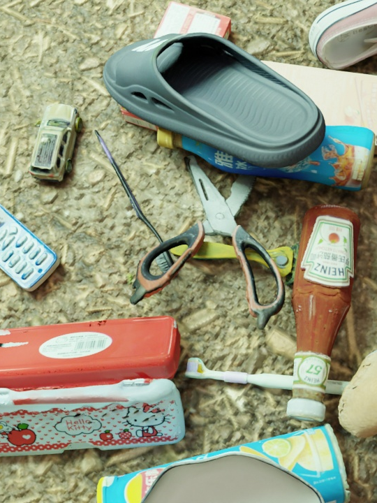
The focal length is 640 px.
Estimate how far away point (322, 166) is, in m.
0.62
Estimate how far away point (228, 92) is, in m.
0.58
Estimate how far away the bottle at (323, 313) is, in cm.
60.9
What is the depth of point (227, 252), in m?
0.64
